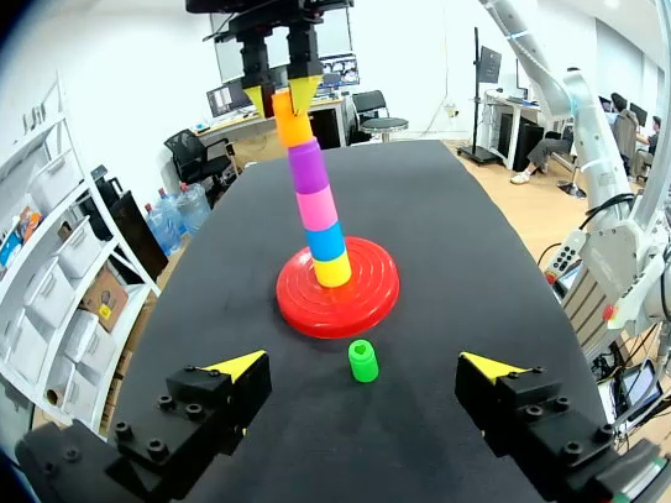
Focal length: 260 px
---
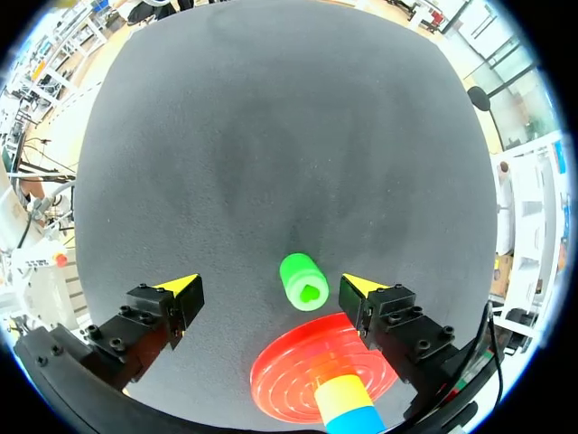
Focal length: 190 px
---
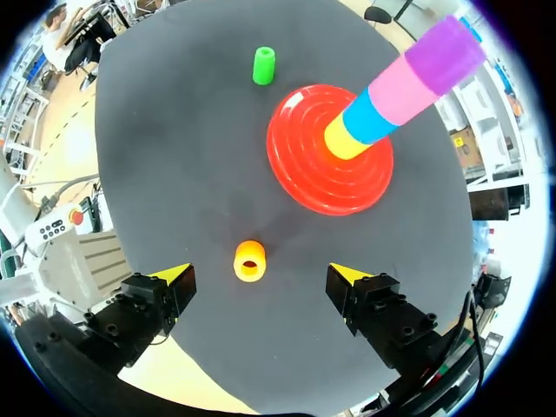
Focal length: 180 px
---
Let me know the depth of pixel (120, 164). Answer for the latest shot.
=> Roughly 0.196 metres
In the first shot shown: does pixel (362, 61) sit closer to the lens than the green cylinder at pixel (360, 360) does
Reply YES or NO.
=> NO
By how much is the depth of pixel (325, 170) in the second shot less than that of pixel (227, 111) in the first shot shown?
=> 2.541 metres
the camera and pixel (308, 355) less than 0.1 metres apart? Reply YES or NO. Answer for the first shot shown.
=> NO
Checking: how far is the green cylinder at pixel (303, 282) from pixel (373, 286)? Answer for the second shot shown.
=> Roughly 0.036 metres
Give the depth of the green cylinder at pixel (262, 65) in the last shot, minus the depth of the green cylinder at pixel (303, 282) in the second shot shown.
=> 0.083 metres
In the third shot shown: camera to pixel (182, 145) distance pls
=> Roughly 0.203 metres
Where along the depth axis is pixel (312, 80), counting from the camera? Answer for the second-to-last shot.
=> Roughly 0.156 metres
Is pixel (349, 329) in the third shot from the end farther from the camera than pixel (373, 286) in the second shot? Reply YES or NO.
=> YES
